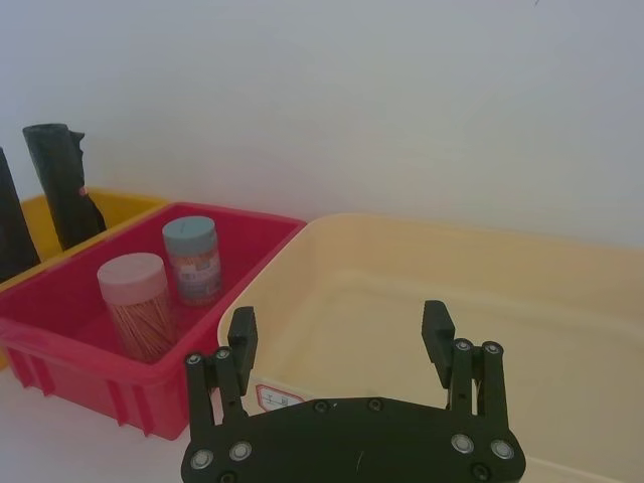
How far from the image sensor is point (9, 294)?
30.6 centimetres

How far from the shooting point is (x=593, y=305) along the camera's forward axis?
348 millimetres

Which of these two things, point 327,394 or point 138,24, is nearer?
point 327,394

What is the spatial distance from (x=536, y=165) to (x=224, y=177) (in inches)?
13.25

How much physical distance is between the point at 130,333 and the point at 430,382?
0.245 m

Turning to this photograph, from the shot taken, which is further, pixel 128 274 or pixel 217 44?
pixel 217 44

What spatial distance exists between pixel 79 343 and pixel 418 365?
0.253 metres

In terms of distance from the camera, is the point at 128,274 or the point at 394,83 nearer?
the point at 128,274

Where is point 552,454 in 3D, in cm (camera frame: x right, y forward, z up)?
(14.8, 25.3, -13.8)

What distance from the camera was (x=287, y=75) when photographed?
39.9 cm

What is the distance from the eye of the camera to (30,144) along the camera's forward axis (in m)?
0.411

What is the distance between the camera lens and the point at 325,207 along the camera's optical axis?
1.470ft

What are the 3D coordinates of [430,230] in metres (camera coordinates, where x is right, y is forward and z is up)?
(0.104, 0.388, 0.010)

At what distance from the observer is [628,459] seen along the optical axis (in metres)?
0.250

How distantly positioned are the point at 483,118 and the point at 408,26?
0.340 ft

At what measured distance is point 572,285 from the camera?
13.76 inches

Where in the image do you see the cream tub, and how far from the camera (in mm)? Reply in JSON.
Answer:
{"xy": [564, 303], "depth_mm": 357}

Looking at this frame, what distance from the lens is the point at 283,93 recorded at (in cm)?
40.8
